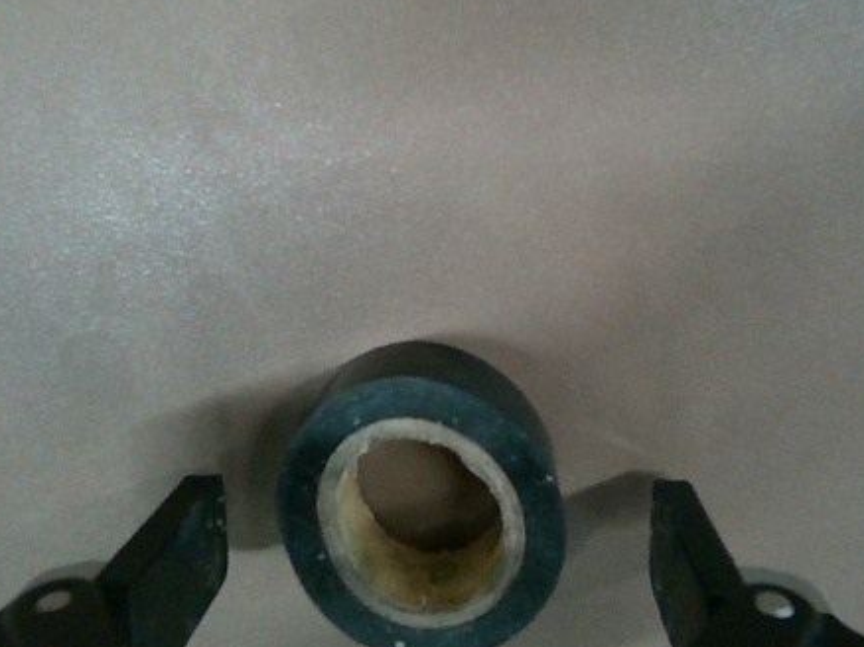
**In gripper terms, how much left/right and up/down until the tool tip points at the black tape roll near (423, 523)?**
left by 0.2 cm, up by 0.9 cm

